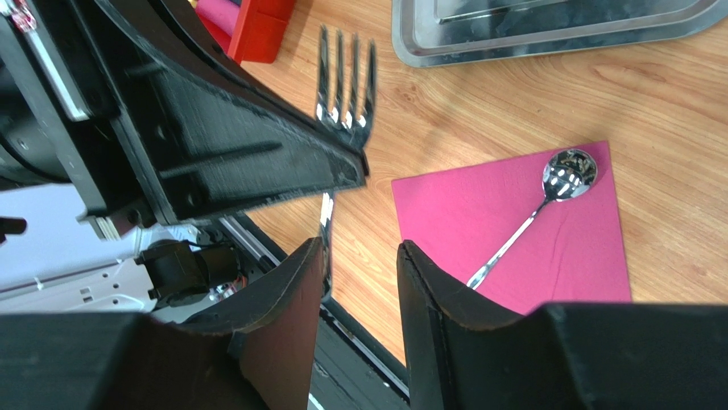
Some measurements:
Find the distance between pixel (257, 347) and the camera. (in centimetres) 6.0 centimetres
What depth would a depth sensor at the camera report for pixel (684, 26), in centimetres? 24.2 centimetres
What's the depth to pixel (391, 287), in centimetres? 42.6 centimetres
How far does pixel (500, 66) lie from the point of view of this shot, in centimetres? 32.3 centimetres
